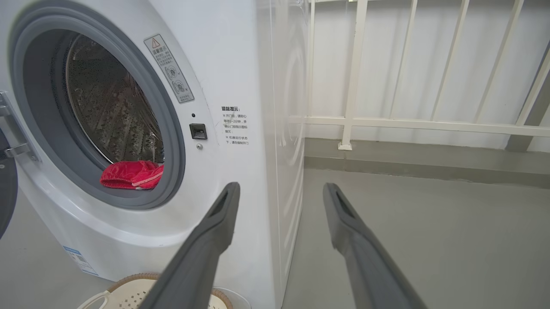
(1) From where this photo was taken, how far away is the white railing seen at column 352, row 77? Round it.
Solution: 0.93 metres
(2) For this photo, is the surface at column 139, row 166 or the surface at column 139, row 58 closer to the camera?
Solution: The surface at column 139, row 58
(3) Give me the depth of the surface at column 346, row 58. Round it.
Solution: 0.96 metres
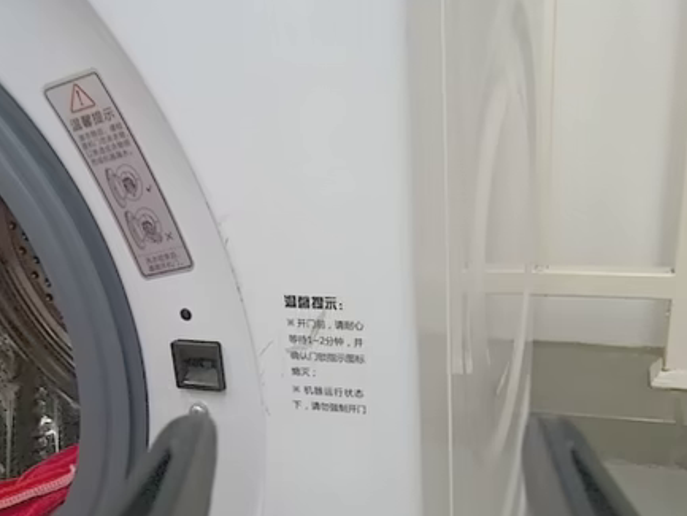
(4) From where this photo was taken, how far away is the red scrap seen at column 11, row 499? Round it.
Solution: 0.43 metres
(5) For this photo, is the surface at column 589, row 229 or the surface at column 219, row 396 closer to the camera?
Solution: The surface at column 219, row 396
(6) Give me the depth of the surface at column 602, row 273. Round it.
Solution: 1.07 metres
